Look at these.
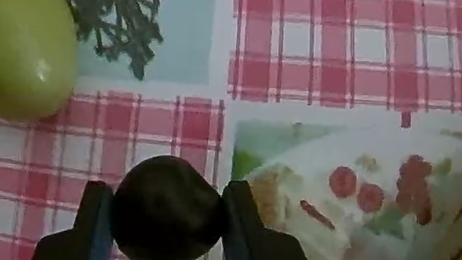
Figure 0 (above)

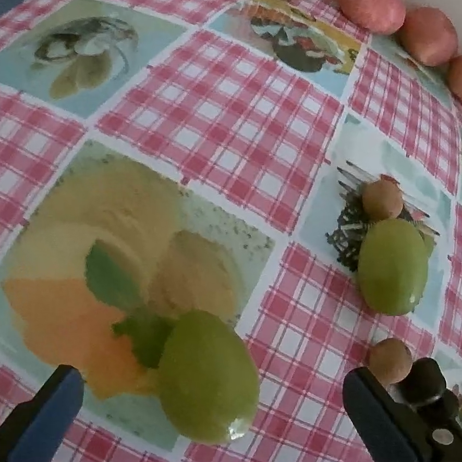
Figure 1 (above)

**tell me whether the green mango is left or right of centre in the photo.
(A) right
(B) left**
(A) right

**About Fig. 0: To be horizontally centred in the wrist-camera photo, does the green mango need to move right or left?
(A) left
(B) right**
(B) right

